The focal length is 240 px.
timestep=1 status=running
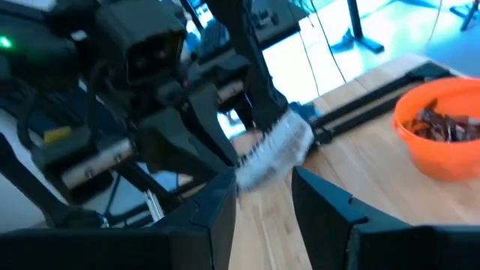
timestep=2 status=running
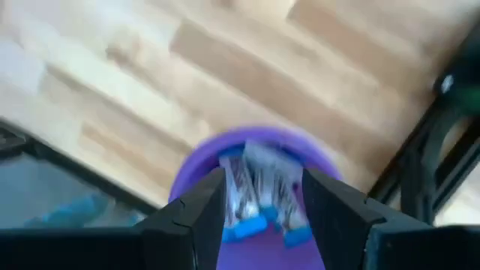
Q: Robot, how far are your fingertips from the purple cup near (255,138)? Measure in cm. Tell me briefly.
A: Something like 8.2 cm.
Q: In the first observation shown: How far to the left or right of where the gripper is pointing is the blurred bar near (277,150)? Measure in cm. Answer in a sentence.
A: I'd say 1.0 cm right.
